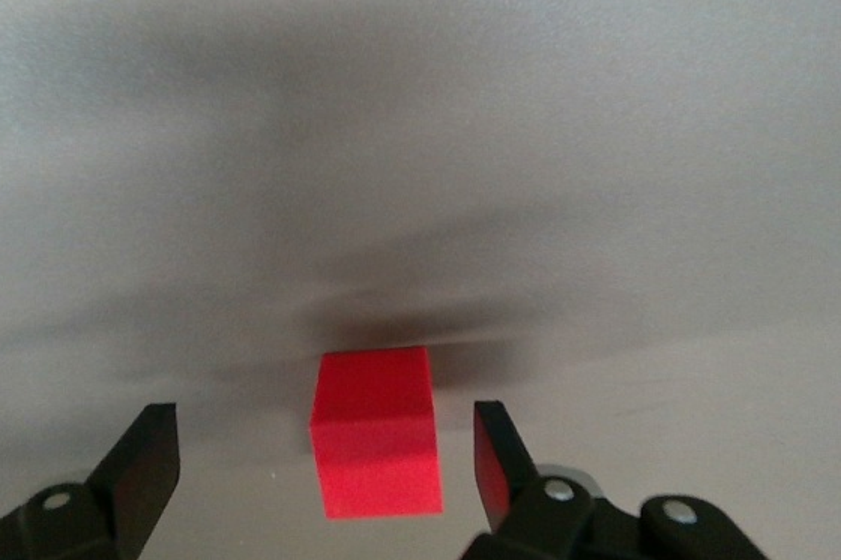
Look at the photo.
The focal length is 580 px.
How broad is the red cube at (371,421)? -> I'd estimate 0.035 m.
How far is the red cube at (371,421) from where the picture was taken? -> I'd estimate 0.162 m.
